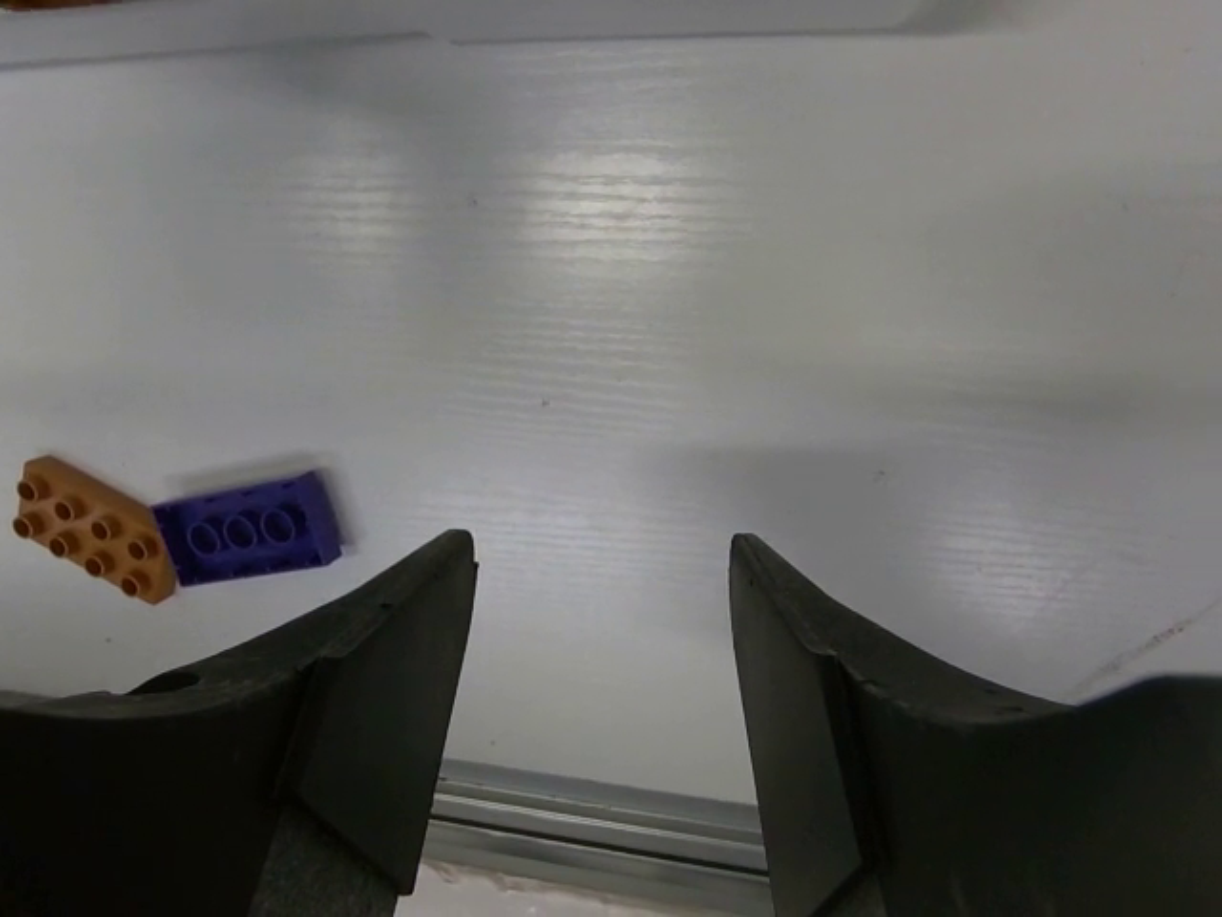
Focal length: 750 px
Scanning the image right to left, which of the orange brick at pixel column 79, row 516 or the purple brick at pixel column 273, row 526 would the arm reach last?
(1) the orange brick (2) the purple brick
1
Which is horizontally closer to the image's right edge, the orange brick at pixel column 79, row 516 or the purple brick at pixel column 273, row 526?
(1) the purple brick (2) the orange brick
1
